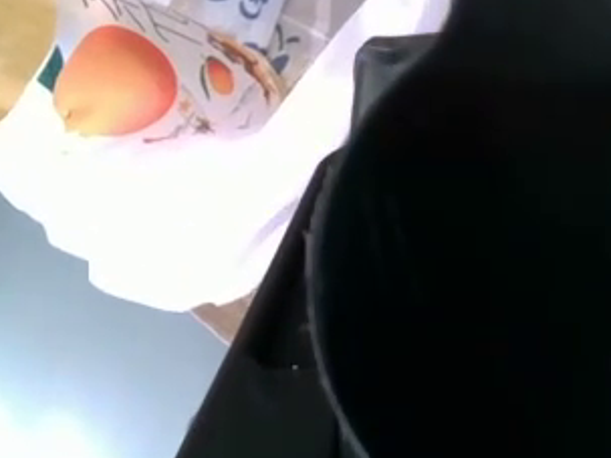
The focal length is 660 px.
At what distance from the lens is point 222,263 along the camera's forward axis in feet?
0.956

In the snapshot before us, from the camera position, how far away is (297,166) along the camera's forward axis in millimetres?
249

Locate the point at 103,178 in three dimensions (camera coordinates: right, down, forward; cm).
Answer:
(-7.6, -2.0, 26.8)

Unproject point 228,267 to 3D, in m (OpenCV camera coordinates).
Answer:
(-0.031, 0.016, 0.293)

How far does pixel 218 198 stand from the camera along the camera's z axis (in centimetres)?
26.6

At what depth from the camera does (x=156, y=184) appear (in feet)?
0.874

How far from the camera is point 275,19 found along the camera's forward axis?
33.0cm

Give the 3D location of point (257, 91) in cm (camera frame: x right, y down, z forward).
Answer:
(-2.0, -6.1, 29.4)

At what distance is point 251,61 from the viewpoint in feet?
0.988

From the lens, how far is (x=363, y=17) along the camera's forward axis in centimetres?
22.0

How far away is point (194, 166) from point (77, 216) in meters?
0.064

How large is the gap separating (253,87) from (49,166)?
8.7cm

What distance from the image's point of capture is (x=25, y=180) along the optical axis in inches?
10.71

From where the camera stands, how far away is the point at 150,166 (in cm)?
26.2
